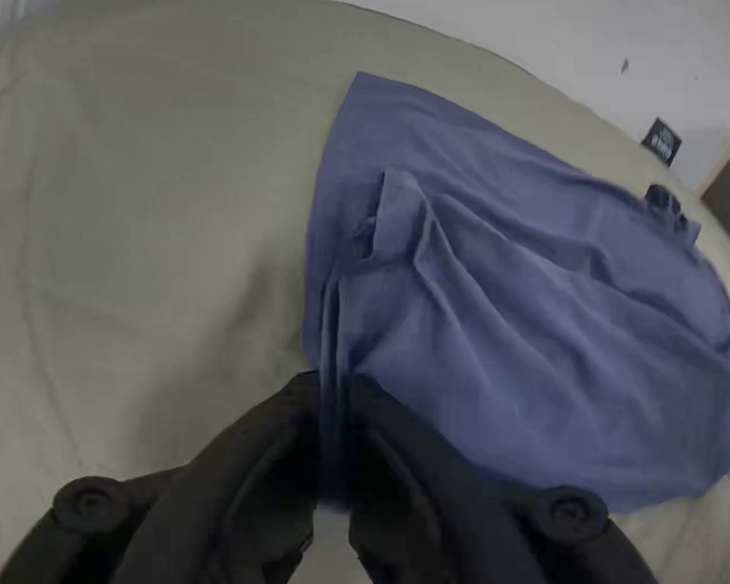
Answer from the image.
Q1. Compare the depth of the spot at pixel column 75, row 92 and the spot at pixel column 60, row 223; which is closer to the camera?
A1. the spot at pixel column 60, row 223

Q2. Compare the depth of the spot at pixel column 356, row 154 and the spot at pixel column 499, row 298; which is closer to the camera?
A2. the spot at pixel column 499, row 298

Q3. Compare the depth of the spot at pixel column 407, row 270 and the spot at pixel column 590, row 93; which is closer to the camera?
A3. the spot at pixel column 407, row 270

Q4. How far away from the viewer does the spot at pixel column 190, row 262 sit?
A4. 13.2 cm

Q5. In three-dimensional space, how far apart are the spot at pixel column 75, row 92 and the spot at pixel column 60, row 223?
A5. 16.8 cm

